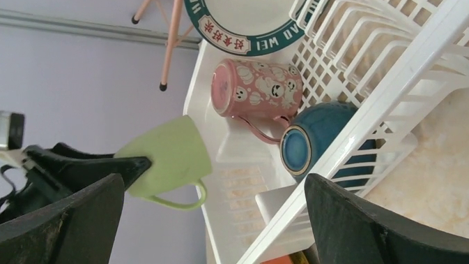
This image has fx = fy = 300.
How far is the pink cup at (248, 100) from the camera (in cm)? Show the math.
Physical size ~ 13.2 cm
Edges: (211, 97), (299, 106)
Apparent size = sqrt((299 - 211)**2 + (106 - 97)**2) = 88 px
Depth = focal length * physical size / apparent size = 300 * 13.2 / 88 = 45.0 cm
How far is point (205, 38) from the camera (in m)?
0.402
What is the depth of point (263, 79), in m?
0.423
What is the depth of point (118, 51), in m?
0.872
